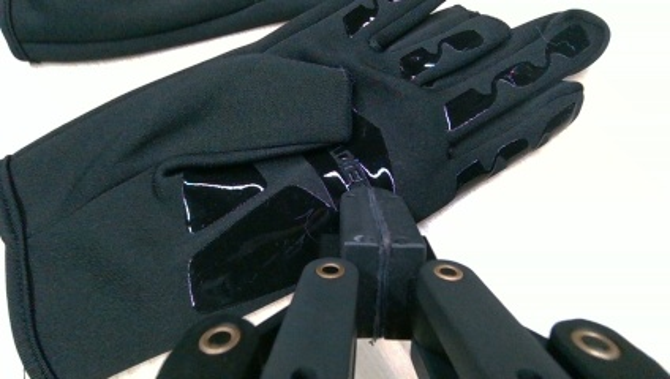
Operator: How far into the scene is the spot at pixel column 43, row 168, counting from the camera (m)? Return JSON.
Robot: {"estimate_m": 0.130}
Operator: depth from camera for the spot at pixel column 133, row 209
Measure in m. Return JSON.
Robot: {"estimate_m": 0.118}
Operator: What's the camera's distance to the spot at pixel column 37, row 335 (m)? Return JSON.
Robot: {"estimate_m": 0.098}
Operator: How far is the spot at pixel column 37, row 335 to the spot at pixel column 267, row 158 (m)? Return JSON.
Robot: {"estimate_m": 0.086}
